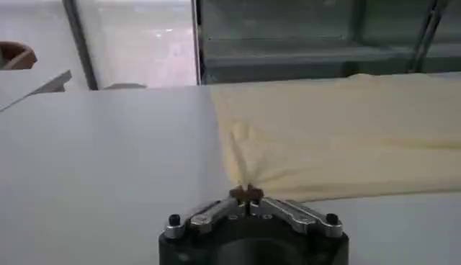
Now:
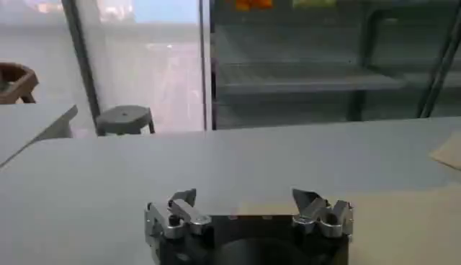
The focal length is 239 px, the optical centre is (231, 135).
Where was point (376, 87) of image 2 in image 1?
[362, 59]
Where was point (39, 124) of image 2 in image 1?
[35, 84]
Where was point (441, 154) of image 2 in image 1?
[390, 100]
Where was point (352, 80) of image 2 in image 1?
[339, 52]
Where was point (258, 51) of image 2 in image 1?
[249, 27]
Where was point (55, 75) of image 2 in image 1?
[53, 55]
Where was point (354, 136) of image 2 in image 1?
[317, 88]
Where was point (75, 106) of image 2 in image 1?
[69, 71]
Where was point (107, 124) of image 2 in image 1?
hidden
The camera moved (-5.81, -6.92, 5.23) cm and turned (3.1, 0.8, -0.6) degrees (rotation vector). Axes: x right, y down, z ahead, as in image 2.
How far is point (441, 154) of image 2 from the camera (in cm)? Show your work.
Same point in image 1: (390, 100)
Lens distortion: small
With the camera's turn undone = (390, 100) rotated by (-3.1, -0.8, 0.6) degrees = (385, 115)
Shift in x = 385 - 441 = -56 px
Pixels from centre = 385 - 231 = 154 px
Depth = (focal length × move right - pixels from centre × move ahead) / shift = (239 × (-5.81) - 154 × 5.23) / (-56) = (-1388.59 - 805.42) / (-56) = -2194.01 / (-56) = 39.2 cm
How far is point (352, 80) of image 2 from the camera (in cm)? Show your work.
Same point in image 1: (339, 52)
Lens distortion: small
With the camera's turn undone = (339, 52) rotated by (-3.1, -0.8, 0.6) degrees = (334, 68)
Shift in x = 334 - 352 = -18 px
Pixels from centre = 334 - 231 = 103 px
Depth = (focal length × move right - pixels from centre × move ahead) / shift = (239 × (-5.81) - 103 × 5.23) / (-18) = (-1388.59 - 538.69) / (-18) = -1927.28 / (-18) = 107.1 cm
